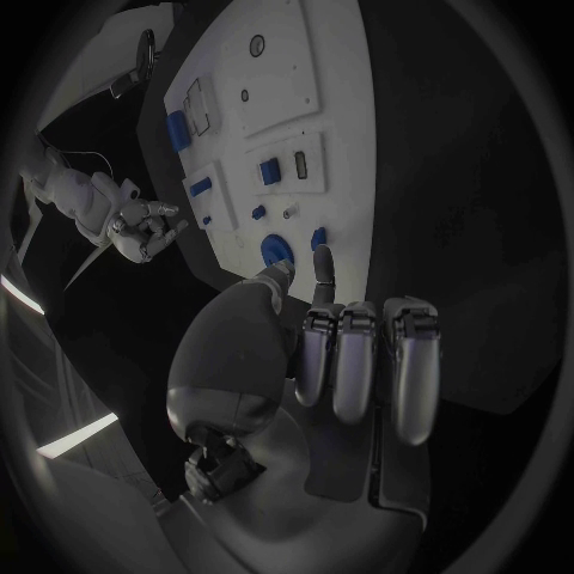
**Question:** Distance between the spot at column 195, row 202 and the spot at column 218, row 209 please
A: 0.44 m B: 0.04 m C: 0.20 m D: 0.09 m
**Answer:** D

**Question:** I want the depth gap: how far behind the spot at column 401, row 162 is the spot at column 307, row 159?
A: 0.02 m B: 0.06 m C: 0.04 m D: 0.10 m
**Answer:** C

**Question:** How far off is the spot at column 307, row 159 from the spot at column 224, row 285?
A: 0.44 m B: 0.06 m C: 0.22 m D: 0.11 m
**Answer:** A

**Question:** For this photo, is the spot at column 224, row 285 or the spot at column 195, row 202 closer to the camera?
A: the spot at column 224, row 285 B: the spot at column 195, row 202
**Answer:** B

**Question:** Farther one, the spot at column 218, row 209 or the spot at column 263, row 175?
A: the spot at column 263, row 175 B: the spot at column 218, row 209
**Answer:** B

